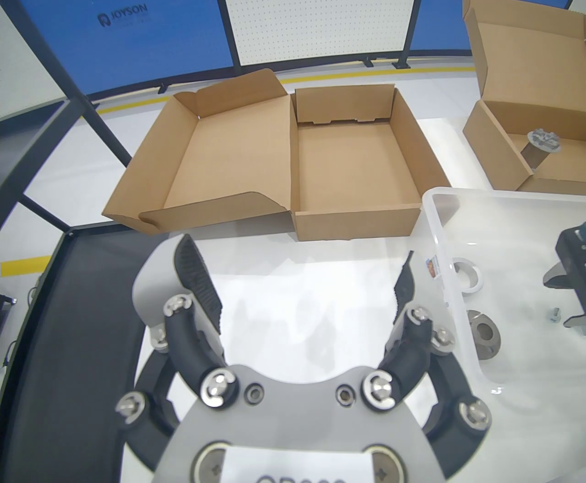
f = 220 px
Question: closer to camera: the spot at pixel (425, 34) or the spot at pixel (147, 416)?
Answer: spot at pixel (147, 416)

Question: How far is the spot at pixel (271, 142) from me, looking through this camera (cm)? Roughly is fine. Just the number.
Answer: 37

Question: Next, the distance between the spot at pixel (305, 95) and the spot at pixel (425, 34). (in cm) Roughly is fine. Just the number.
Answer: 159

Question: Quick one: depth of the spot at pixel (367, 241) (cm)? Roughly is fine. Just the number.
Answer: 32

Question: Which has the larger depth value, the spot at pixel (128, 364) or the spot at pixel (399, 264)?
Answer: spot at pixel (128, 364)

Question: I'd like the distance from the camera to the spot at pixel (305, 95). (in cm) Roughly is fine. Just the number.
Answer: 43

